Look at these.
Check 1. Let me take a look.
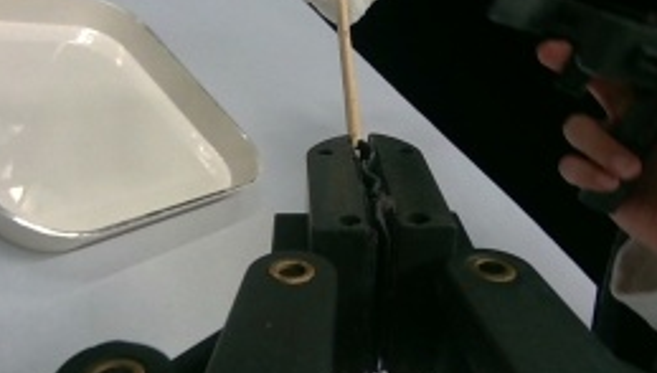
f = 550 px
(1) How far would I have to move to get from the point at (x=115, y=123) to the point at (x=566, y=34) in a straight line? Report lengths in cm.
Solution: 25.8 centimetres
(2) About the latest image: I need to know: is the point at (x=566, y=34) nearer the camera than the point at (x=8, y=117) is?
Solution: no
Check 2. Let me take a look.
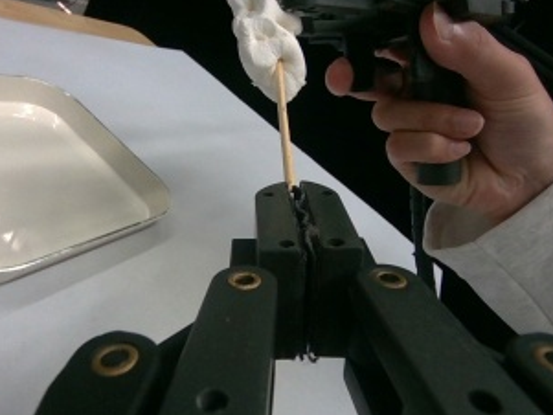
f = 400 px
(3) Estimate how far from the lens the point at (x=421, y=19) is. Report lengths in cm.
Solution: 18.2 centimetres
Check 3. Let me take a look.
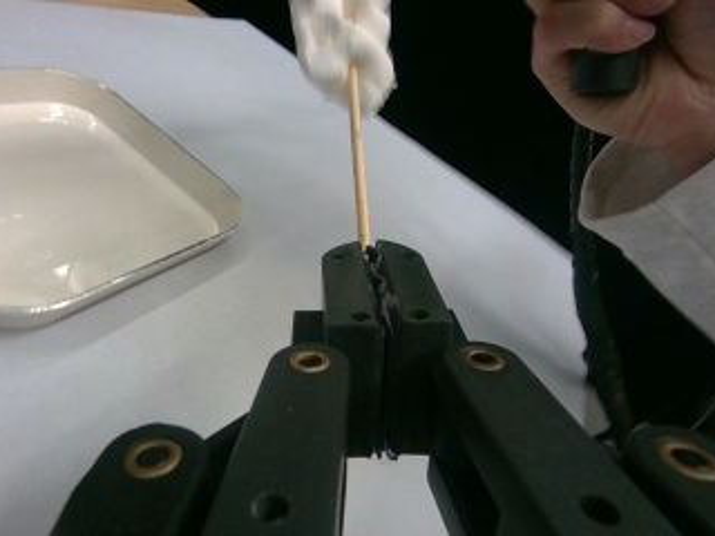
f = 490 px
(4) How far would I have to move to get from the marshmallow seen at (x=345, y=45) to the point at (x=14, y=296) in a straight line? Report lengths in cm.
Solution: 15.3 centimetres
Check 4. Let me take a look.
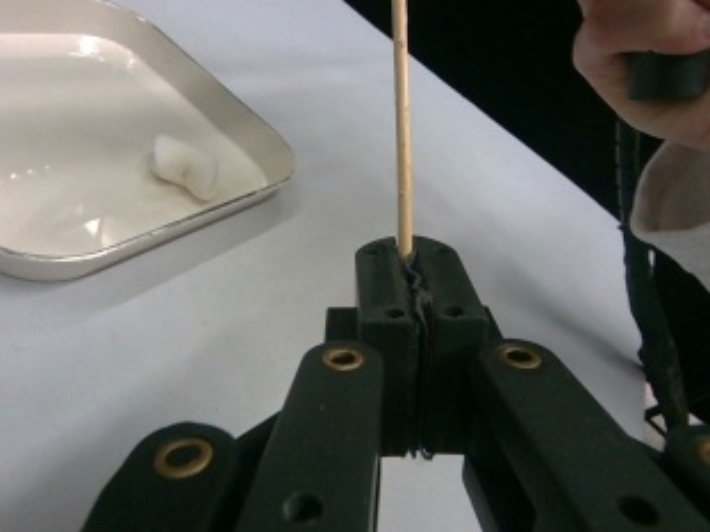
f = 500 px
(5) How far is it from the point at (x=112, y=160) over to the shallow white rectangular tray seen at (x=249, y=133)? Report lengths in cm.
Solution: 7.1 centimetres
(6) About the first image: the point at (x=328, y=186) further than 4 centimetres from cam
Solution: yes
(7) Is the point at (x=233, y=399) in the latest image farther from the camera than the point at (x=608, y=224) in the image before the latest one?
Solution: no
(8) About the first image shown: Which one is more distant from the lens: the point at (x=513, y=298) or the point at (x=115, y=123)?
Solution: the point at (x=115, y=123)
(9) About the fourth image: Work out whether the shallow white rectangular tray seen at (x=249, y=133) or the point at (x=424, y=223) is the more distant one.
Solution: the point at (x=424, y=223)
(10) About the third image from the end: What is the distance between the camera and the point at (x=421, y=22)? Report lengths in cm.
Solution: 18.2 centimetres
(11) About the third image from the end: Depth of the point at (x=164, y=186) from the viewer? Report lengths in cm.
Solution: 27.5 centimetres
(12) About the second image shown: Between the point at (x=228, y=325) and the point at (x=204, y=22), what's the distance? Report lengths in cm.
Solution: 117.5 centimetres
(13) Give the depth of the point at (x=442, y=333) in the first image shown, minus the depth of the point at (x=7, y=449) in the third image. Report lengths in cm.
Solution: -5.9 centimetres
